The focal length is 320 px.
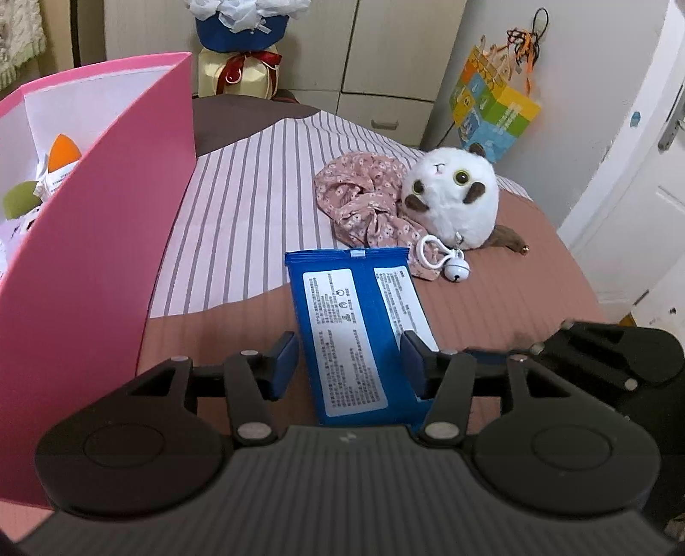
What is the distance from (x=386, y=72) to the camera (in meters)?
0.848

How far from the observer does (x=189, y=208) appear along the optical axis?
22.7 cm

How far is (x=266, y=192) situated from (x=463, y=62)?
3.007 feet

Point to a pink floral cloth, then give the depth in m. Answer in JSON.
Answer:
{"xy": [364, 200], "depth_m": 0.232}

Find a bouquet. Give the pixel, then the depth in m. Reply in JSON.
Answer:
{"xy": [243, 43], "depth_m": 0.493}

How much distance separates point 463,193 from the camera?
0.670 ft

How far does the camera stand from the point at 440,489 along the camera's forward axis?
4.1 cm

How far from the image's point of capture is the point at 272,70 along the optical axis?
0.595 meters

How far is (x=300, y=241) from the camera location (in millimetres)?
226

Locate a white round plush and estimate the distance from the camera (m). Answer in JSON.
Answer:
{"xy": [450, 200], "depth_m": 0.207}

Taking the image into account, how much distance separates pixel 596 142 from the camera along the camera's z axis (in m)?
0.438

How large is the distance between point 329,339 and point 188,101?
0.209 metres

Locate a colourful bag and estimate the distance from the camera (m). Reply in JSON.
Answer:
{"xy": [492, 107], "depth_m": 0.569}

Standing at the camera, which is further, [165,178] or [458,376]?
[165,178]

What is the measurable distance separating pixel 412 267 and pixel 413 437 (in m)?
0.168

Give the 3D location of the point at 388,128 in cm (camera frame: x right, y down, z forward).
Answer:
(14.5, -46.5, 102.3)

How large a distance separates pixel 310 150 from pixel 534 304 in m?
0.250

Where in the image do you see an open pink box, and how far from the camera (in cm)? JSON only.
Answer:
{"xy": [86, 239], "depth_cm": 9.1}

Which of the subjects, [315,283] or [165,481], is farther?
[315,283]

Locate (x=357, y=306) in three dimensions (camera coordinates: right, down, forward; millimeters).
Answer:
(6, 24, 180)

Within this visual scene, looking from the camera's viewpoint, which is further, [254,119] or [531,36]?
[531,36]

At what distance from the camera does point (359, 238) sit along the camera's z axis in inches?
8.64
